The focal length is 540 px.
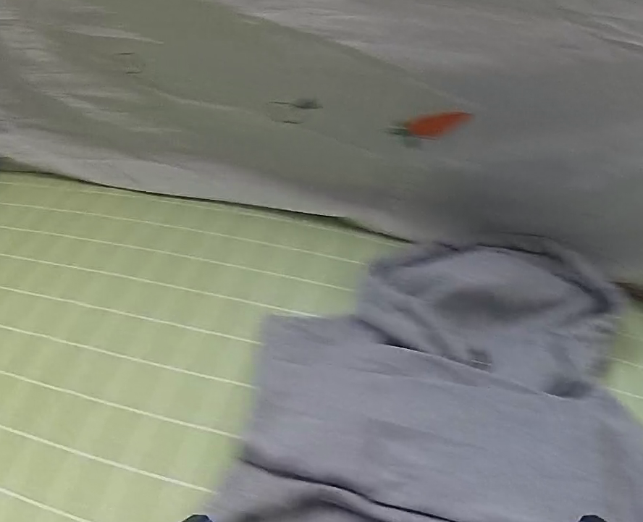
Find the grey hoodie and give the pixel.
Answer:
(438,445)

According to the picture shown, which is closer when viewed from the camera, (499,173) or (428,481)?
(428,481)

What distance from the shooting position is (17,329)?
0.41 meters

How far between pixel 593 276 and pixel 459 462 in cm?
26.9

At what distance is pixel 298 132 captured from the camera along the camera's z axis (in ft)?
1.73

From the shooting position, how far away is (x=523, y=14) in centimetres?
38.9

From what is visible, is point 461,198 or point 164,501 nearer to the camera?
point 164,501

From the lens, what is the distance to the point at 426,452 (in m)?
0.34

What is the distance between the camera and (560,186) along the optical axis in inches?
18.92

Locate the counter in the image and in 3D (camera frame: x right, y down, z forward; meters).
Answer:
[56,388], at (-0.203, 0.084, 0.369)

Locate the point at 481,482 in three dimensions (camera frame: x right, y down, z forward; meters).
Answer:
(0.106, 0.145, 0.327)

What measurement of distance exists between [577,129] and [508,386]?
9.35 inches

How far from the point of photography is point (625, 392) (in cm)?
43.2

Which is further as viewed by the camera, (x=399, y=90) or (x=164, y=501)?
(x=399, y=90)

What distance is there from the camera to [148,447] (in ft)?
1.10

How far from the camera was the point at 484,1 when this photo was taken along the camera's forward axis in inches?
15.46

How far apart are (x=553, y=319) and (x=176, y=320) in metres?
0.34

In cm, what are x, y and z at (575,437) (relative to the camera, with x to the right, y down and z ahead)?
(18.9, 12.6, 35.7)

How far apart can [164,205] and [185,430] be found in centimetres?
30.8
